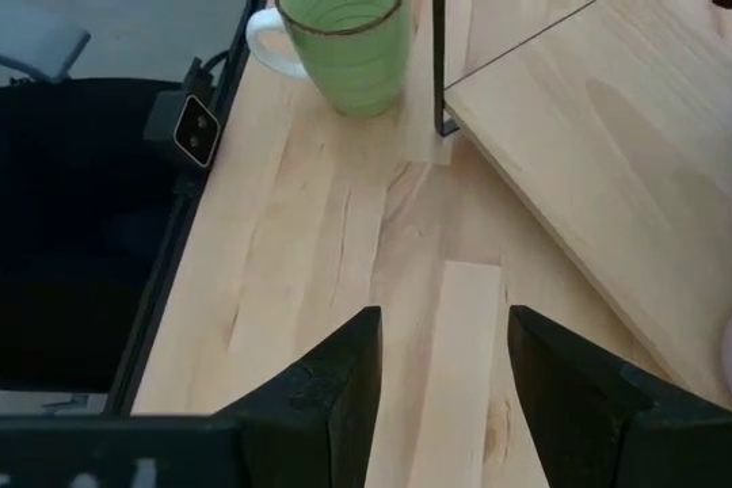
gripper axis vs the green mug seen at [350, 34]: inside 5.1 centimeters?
No.

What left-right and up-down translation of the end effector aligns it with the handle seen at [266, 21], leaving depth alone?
Jog 10.9 centimeters to the left and 9.5 centimeters up.

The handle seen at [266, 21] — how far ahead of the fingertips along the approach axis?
About 23.7 centimeters along the axis.

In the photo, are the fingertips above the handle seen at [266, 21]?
No.

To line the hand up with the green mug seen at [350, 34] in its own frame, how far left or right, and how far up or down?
The in-plane displacement from the gripper axis to the green mug seen at [350, 34] amounts to 4.7 centimeters to the left and 8.3 centimeters up.

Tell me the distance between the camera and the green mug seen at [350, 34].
That's 27.1 centimeters.

